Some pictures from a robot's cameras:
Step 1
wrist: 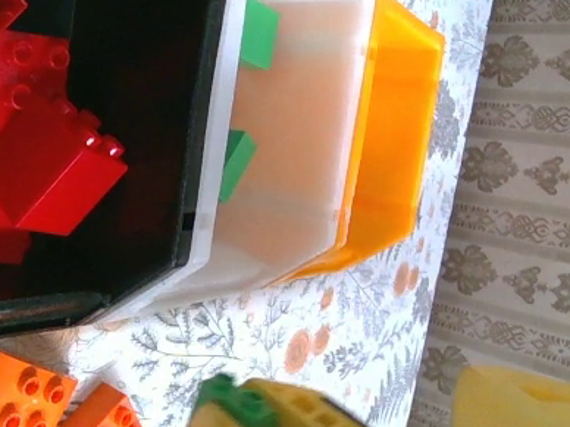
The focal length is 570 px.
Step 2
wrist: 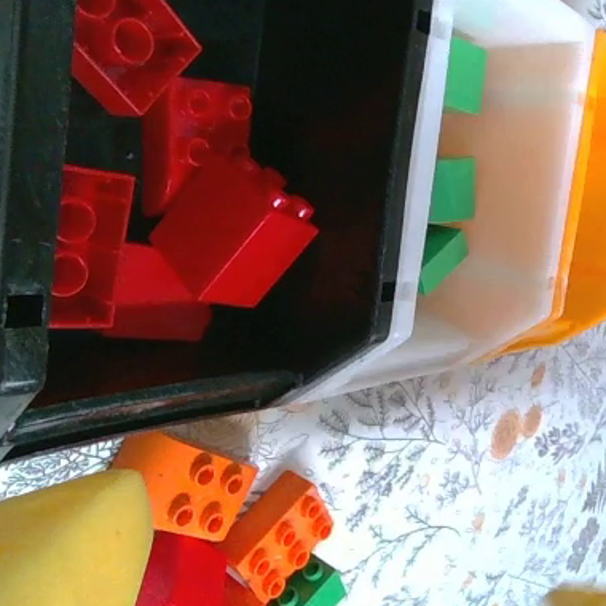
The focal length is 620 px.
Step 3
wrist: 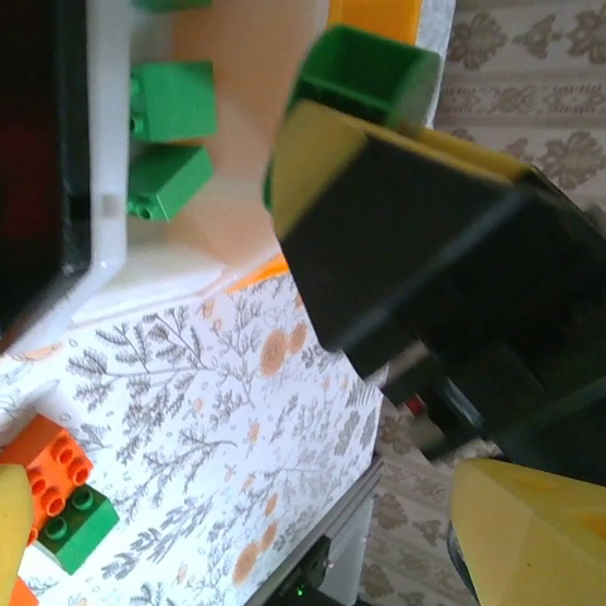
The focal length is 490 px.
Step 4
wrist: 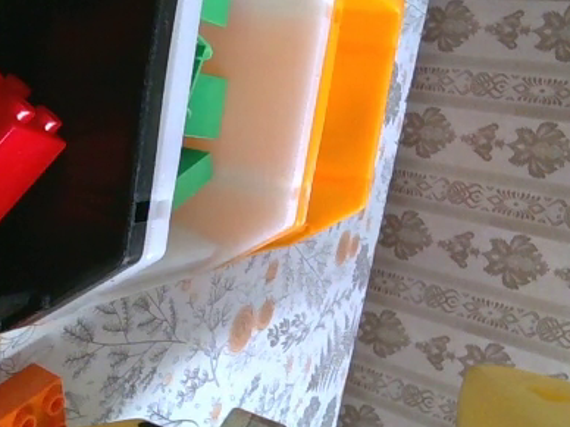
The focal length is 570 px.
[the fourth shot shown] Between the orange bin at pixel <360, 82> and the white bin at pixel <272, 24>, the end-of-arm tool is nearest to the white bin.
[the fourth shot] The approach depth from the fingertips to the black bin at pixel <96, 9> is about twelve centimetres.
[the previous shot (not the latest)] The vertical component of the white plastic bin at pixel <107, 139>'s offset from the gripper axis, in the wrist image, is five centimetres up.
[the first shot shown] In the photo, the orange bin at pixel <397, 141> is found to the right of the gripper.
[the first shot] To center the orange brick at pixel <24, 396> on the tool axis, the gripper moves eight centimetres left and eleven centimetres down.
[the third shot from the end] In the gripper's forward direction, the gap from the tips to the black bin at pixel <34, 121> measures five centimetres.
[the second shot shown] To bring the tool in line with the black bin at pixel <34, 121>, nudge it left.
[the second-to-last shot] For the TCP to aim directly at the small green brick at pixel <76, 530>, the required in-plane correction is seven centimetres left and eleven centimetres down.
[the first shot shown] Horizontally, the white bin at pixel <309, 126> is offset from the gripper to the right.
